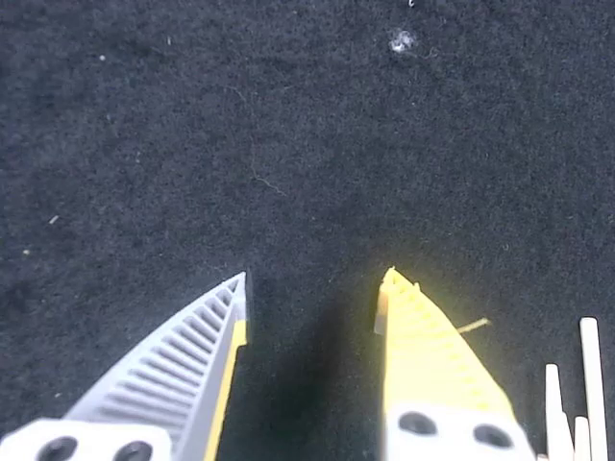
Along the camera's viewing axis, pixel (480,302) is 17.2 cm out.
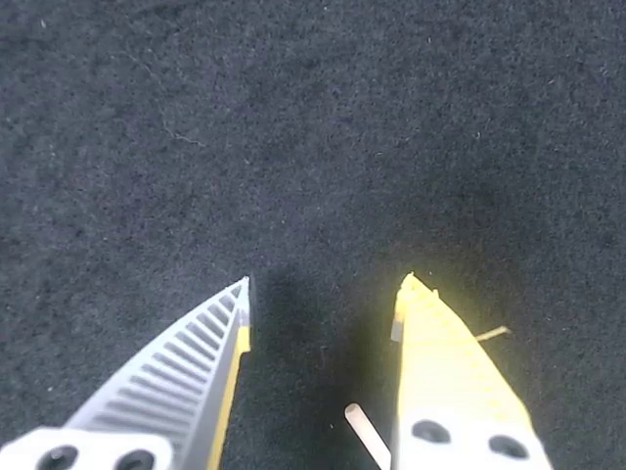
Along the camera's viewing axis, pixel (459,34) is 15.4 cm out.
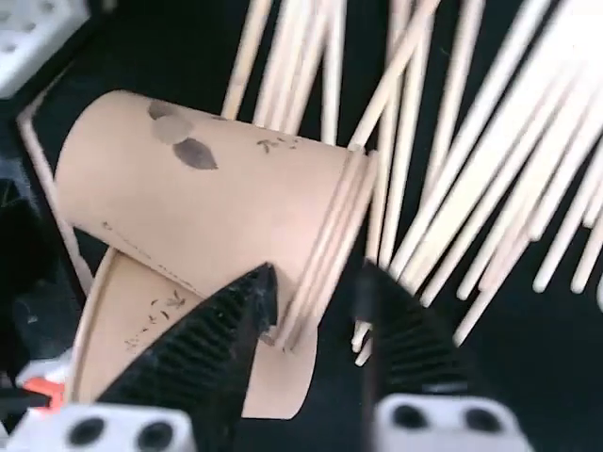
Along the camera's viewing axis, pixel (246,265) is 14.4 cm out.
